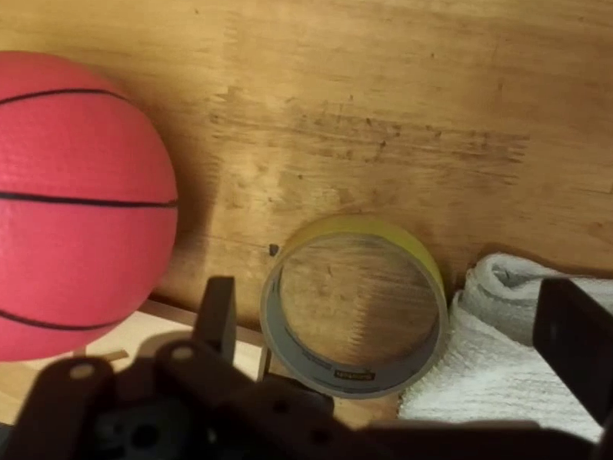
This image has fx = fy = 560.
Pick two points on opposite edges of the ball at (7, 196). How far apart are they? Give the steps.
Real span ≈ 10.4 cm
Edge pixels: (7, 51), (7, 361)
Span in pixels = 361 − 51 = 310 px
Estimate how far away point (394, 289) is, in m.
0.26
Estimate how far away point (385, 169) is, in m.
0.24
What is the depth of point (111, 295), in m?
0.20
